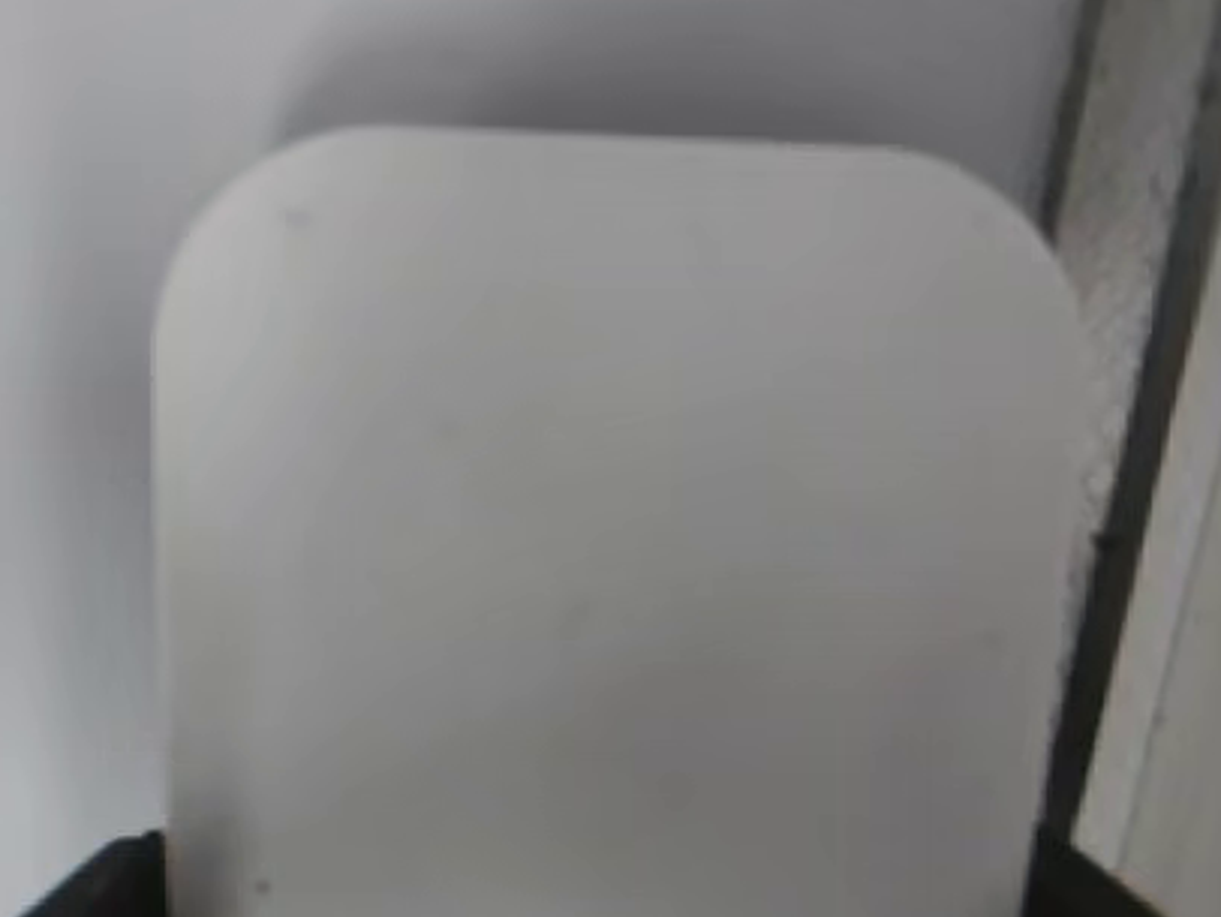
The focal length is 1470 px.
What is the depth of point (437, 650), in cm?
9.6
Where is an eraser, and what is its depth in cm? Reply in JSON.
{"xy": [605, 614], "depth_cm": 9.5}
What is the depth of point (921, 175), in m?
0.090
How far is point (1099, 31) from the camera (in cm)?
11.9
